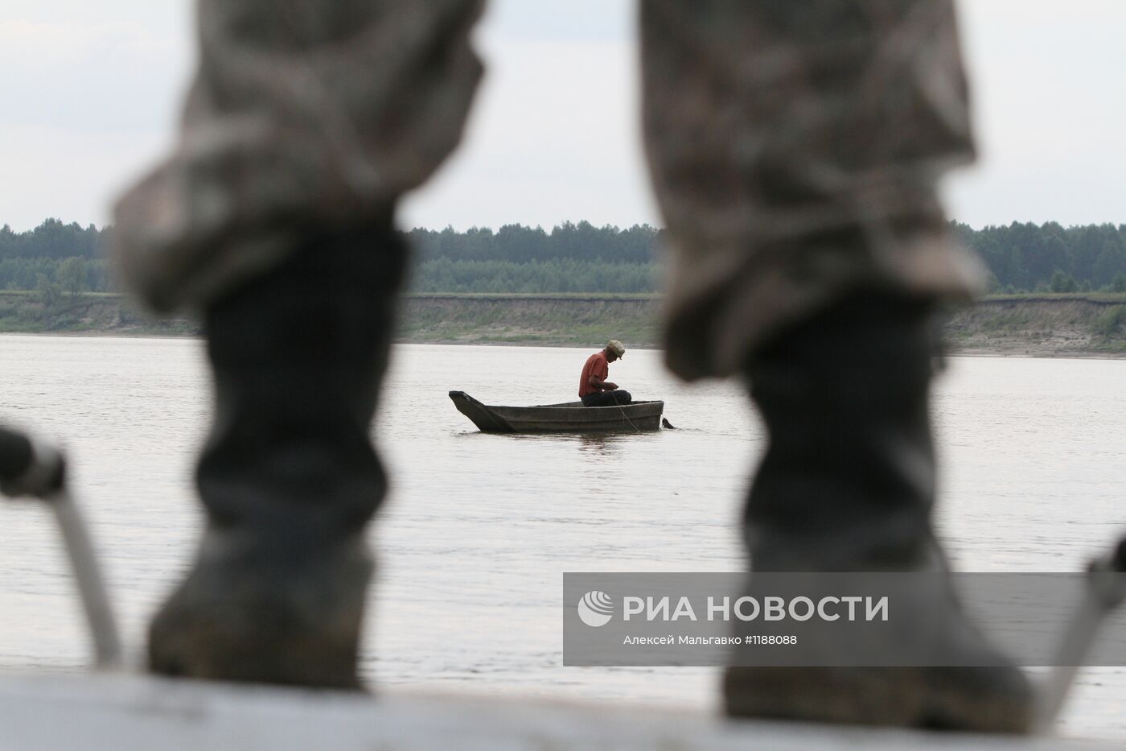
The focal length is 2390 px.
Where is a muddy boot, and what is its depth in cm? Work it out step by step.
Pixel: (287, 472)
Edge pixels: (250, 678), (334, 235)
Size in the image = √((334 − 250)² + (678 − 235)²) = 451 px
Physical size ≈ 34.0 cm
Depth = focal length × physical size ÷ size in the image = 2390 × 34.0 ÷ 451 = 180.2 cm
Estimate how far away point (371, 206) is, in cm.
179.3
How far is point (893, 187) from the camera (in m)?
1.785
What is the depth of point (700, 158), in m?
1.792
